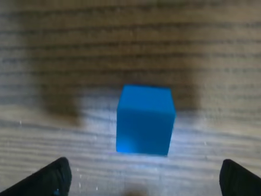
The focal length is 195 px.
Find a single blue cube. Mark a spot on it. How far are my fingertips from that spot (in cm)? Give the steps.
Where the fingertips would meet: pixel (145, 168), depth ≈ 9.9 cm
Single blue cube: pixel (146, 128), depth ≈ 9.1 cm
Ahead = object depth - fingertip depth = 9.1 - 9.9 = -0.8 cm
Right of the fingertips ≈ 0.0 cm
Down from the fingertips ≈ -2.2 cm
Straight-line distance = √(ahead² + right² + down²) = √((-0.8)² + 0.0² + (-2.2)²) = 2.3 cm
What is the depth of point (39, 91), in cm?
11.2
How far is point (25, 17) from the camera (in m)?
0.093
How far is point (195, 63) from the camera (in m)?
0.104
